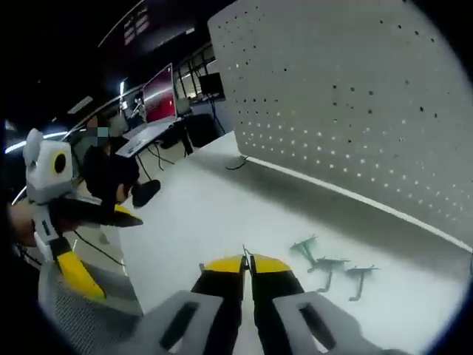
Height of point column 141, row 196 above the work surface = 2.1 cm.
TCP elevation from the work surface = 8.0 cm.
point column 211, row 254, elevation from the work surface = 0.0 cm.
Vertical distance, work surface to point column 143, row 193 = 2.4 cm.
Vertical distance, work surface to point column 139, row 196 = 2.2 cm.
